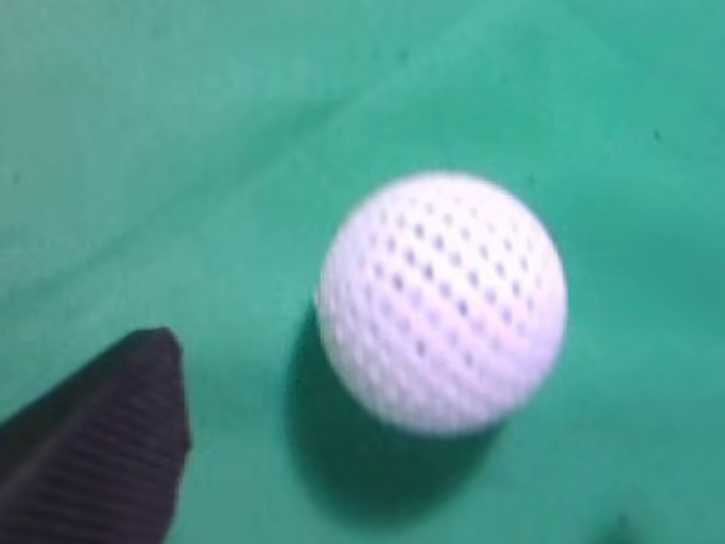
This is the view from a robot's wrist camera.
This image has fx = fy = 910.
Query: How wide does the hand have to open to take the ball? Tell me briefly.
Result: A grasp on the ball requires a jaw opening of about 1.5 inches.
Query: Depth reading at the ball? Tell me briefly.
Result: The ball appears at a camera distance of 5.1 inches.
